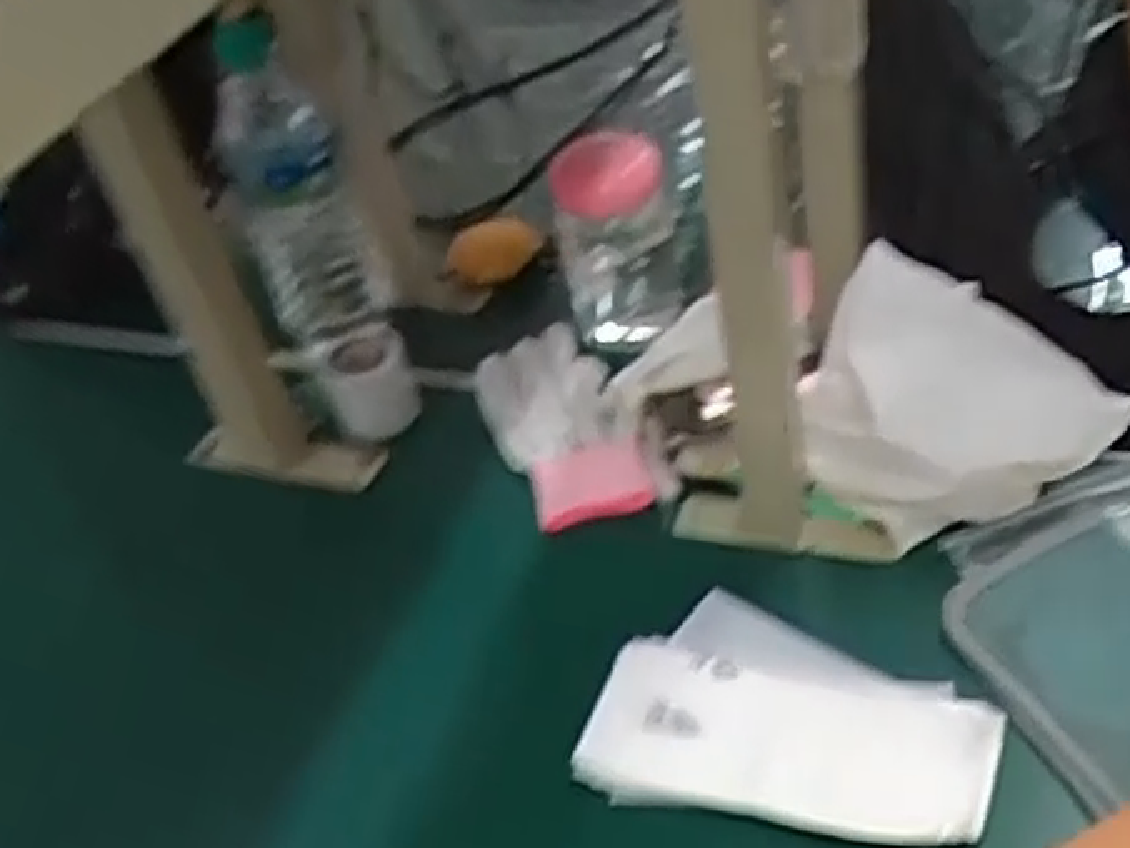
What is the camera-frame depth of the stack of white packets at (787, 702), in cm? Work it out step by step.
Opposite edges: (599, 691), (1002, 755)
Real span across the view ~ 20.0 cm
Span in the image = sqrt((1002 - 599)**2 + (755 - 691)**2) = 408 px
Focal length ~ 1290 px
Depth = focal length * real span / span in the image = 1290 * 20.0 / 408 = 63.2 cm
